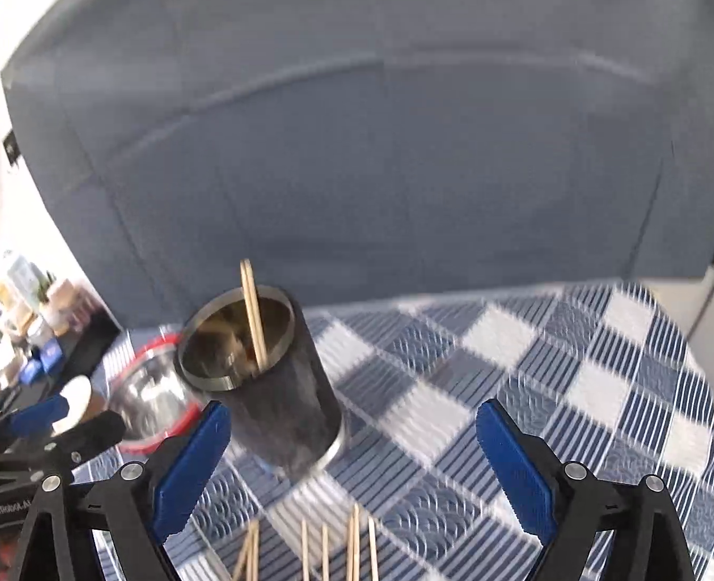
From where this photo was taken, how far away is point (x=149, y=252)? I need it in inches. The distance from the camera to point (x=149, y=252) is 16.3 inches.
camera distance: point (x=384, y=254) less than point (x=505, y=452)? No
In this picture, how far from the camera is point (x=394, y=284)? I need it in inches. The z-distance from the camera to point (x=394, y=284) is 17.0 inches.
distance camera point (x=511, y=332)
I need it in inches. The camera sees point (x=511, y=332) at a depth of 14.7 inches.
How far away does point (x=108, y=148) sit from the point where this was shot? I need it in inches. From the lens, point (x=108, y=148) is about 11.9 inches away.
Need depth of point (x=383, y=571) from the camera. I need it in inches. Point (x=383, y=571) appears at a camera distance of 7.8 inches.
